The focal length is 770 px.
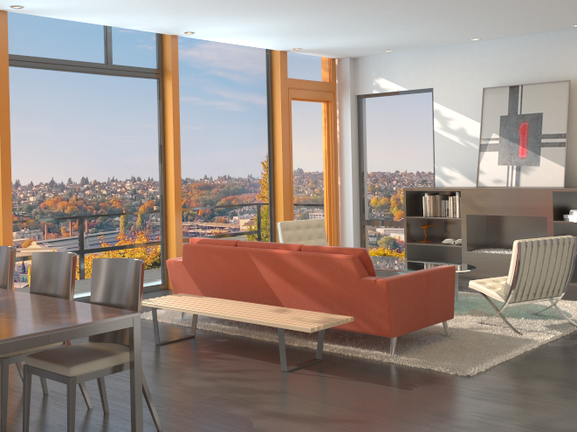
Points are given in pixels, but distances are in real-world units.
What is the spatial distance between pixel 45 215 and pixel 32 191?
0.98ft

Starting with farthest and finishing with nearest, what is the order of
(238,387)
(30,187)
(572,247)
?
(30,187) > (572,247) > (238,387)

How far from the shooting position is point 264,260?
21.6ft

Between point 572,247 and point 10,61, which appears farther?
point 10,61

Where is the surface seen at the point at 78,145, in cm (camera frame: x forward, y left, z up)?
(883, 237, 80)

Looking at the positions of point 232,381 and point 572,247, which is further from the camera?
point 572,247

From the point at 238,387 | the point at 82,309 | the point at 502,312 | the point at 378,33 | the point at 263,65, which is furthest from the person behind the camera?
the point at 263,65

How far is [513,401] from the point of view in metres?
4.84

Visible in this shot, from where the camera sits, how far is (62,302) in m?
4.76

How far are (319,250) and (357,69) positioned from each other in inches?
242

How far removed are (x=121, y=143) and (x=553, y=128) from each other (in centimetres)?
531

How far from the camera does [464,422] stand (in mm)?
4494

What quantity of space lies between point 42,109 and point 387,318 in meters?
4.73

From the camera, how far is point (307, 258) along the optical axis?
6247 mm

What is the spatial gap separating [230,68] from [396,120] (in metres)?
2.67

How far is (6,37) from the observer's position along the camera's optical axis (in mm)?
7955

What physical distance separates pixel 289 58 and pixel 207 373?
6491 mm

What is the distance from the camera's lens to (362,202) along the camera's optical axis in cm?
1197

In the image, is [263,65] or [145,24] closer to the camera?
[145,24]

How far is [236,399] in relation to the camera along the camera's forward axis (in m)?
5.11

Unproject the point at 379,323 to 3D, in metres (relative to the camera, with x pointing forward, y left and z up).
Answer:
(5.92, -0.69, -0.81)

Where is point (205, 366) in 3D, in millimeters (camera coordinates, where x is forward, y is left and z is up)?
(5975, 624, -1131)

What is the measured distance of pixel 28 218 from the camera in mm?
8430
